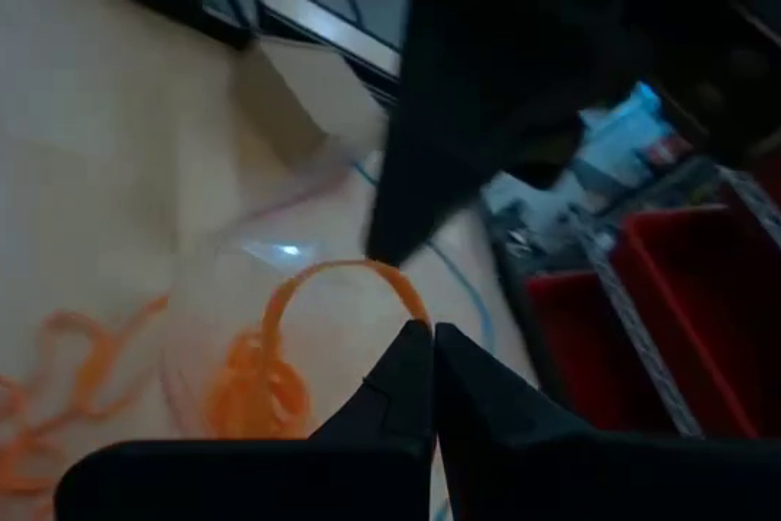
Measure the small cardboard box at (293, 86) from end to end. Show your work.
True size ≈ 12.2 cm
Edge pixels: (257, 39), (349, 158)
Apparent size = √((349 − 257)² + (158 − 39)²) = 150 px
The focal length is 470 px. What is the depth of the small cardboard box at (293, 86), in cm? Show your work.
Distance from the camera = focal length × true size / apparent size = 470 × 12.2 / 150 = 38.2 cm
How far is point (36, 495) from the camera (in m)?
0.188
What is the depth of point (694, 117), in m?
0.156
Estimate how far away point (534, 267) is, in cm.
142.2
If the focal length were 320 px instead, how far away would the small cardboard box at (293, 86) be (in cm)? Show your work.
Distance from the camera = focal length × true size / apparent size = 320 × 12.2 / 150 = 26.0 cm
